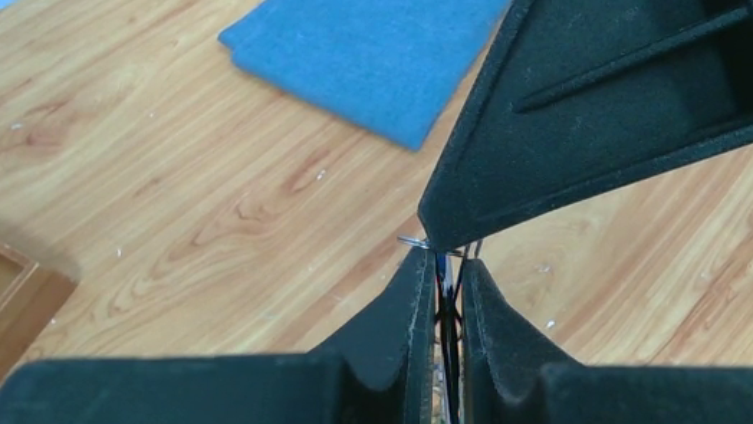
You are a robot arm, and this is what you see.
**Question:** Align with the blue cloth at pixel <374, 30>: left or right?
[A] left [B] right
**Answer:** A

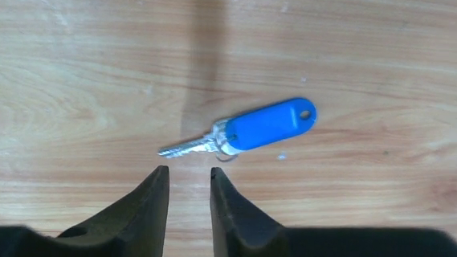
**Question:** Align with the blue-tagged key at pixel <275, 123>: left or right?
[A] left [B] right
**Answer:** B

